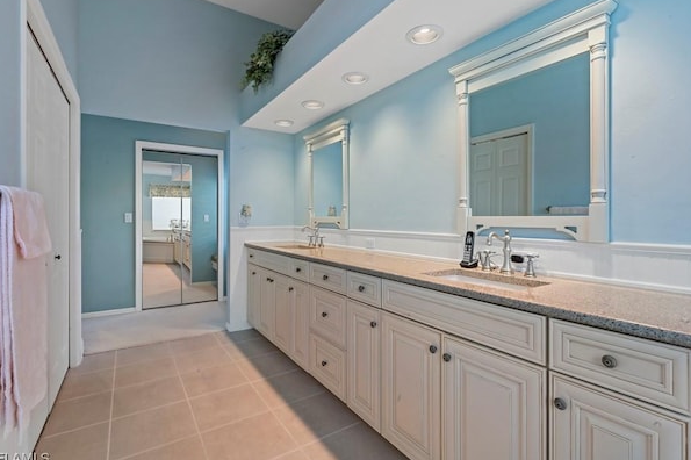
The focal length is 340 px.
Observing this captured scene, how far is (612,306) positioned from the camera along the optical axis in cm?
102

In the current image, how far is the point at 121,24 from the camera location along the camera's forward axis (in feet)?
10.1

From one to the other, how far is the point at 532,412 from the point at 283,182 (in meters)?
3.12

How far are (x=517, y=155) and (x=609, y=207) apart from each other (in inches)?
19.6

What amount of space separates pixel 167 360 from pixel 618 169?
10.4 feet

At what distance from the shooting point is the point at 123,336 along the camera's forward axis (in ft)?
10.9

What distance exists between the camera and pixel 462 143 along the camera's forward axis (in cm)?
189

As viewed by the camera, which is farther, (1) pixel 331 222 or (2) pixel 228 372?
(1) pixel 331 222

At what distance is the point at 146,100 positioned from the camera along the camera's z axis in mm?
3150

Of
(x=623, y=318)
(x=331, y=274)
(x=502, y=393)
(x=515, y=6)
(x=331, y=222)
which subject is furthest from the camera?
(x=331, y=222)

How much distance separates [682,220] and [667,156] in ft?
0.75

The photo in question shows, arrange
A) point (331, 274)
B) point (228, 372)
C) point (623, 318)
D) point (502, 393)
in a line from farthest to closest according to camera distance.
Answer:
point (228, 372), point (331, 274), point (502, 393), point (623, 318)

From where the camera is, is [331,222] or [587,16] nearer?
[587,16]

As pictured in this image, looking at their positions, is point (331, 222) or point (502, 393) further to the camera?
point (331, 222)

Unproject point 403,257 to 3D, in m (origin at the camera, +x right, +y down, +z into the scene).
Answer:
(0.39, 0.18, 2.29)

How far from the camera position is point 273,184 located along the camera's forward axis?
366 centimetres

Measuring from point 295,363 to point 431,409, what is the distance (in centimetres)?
147

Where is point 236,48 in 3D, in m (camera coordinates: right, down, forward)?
(-1.18, -1.96, 3.64)

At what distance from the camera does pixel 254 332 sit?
3.43m

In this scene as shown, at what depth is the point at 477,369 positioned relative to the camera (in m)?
1.25

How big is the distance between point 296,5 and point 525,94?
2.91m

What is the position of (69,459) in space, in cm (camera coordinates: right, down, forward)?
(-132, 110, 163)

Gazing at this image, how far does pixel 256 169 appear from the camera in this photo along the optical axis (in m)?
3.55
